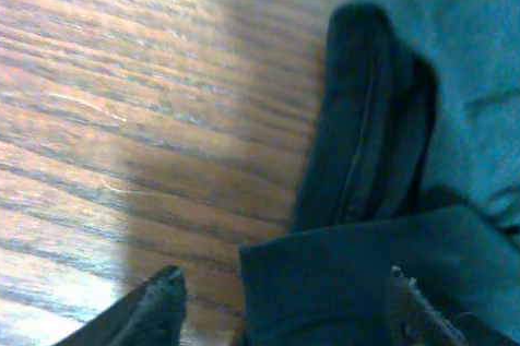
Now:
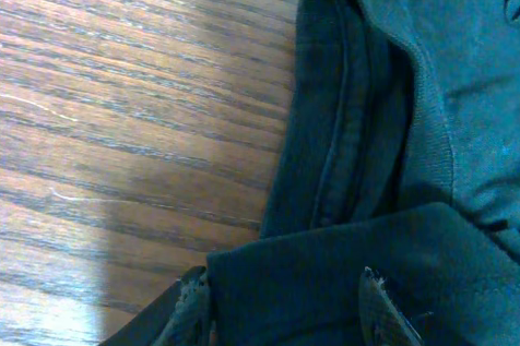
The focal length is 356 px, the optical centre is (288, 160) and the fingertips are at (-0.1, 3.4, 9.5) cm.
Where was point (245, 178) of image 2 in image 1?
[275, 177]
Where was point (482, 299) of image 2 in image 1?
[503, 297]
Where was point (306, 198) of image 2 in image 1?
[332, 196]
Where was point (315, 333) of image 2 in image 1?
[338, 323]
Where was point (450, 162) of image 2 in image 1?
[468, 167]
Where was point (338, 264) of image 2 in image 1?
[362, 260]
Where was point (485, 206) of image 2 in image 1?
[502, 211]
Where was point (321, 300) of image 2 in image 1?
[345, 293]
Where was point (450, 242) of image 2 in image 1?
[472, 244]
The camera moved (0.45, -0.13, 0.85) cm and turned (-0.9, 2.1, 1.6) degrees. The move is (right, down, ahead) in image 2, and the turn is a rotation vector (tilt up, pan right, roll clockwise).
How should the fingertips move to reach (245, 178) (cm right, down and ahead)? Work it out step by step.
Match in image 1: (275, 177)
Lens distortion: small
Without the rotation = (275, 177) rotated by (0.9, -2.1, -1.6) degrees = (262, 172)
Parallax in x = 262 − 245 = 17 px
Pixels from centre = 262 − 288 = -26 px
Depth = (focal length × move right − pixels from centre × move ahead) ÷ parallax = (356 × 0.45 − (-26) × 0.85) ÷ 17 = (160.2 − (-22.1)) ÷ 17 = 182.3 ÷ 17 = 10.7 cm
Right of the camera = (x − centre x) × depth ÷ focal length = (245 − 288) × 10.7 ÷ 356 = -1.3 cm
Down from the camera = (y − centre y) × depth ÷ focal length = (178 − 160) × 10.7 ÷ 356 = 0.5 cm
From the fingertips = (right, down, depth) − fingertips = (-1.3, 0.5, 10.7) − (-0.1, 3.4, 9.5) = (-1.2, -2.9, 1.2) cm
Between the fingers? no
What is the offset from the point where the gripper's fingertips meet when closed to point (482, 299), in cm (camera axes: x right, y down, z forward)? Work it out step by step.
Match in image 1: (503, 297)
Lens distortion: small
Without the rotation = (503, 297) rotated by (0.9, -2.1, -1.6) degrees = (488, 282)
Parallax in y = 282 − 299 = -17 px
Pixels from centre = 282 − 160 = 122 px
Depth = (focal length × move down − pixels from centre × move ahead) ÷ parallax = (356 × (-0.13) − 122 × 0.85) ÷ (-17) = (-46.28 − 103.7) ÷ (-17) = -149.98 ÷ (-17) = 8.8 cm
Right of the camera = (x − centre x) × depth ÷ focal length = (482 − 288) × 8.8 ÷ 356 = 4.8 cm
Down from the camera = (y − centre y) × depth ÷ focal length = (299 − 160) × 8.8 ÷ 356 = 3.4 cm
From the fingertips = (right, down, depth) − fingertips = (4.8, 3.4, 8.8) − (-0.1, 3.4, 9.5) = (4.9, 0.0, -0.7) cm
Between the fingers? maybe
